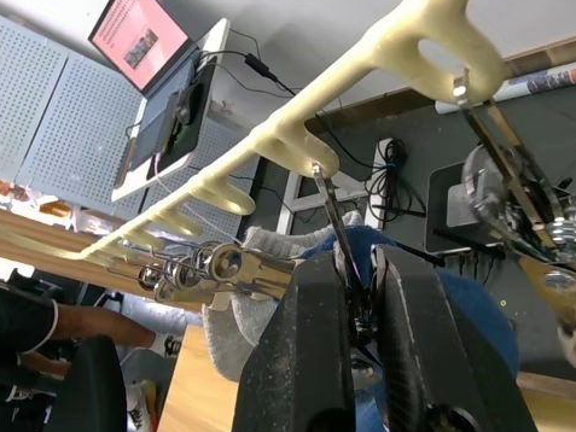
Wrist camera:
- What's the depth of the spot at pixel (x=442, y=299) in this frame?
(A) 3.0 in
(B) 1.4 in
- A
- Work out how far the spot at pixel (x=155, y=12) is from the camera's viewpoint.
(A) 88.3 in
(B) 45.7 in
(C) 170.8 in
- B
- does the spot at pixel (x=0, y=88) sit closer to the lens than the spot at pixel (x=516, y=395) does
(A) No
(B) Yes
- A
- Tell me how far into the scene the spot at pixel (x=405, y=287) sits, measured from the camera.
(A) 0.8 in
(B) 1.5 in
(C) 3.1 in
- C
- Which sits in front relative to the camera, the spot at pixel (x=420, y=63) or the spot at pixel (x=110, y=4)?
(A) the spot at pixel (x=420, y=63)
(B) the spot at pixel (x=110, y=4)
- A
